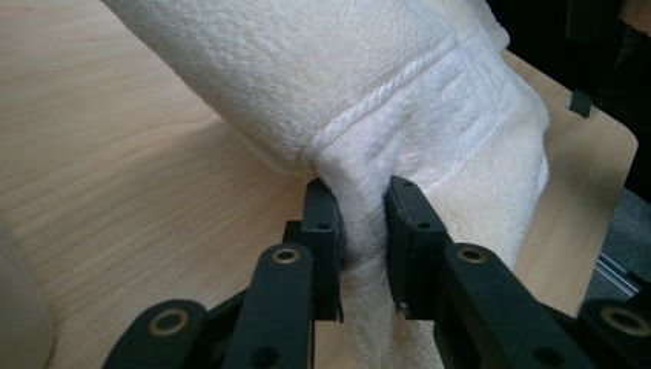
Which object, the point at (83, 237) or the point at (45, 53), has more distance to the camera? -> The point at (45, 53)
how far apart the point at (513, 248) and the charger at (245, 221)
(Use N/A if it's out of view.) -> N/A
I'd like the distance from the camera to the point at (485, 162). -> 14.5 centimeters
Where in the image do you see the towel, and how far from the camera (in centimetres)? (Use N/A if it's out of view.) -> (430, 93), 11.8 centimeters
